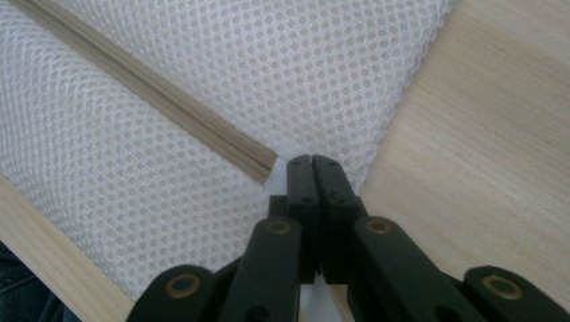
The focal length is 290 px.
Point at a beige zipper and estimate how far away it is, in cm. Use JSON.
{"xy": [242, 150], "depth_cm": 10.2}
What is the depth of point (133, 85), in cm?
11.7
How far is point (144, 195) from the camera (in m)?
0.10
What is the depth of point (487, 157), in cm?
10.9
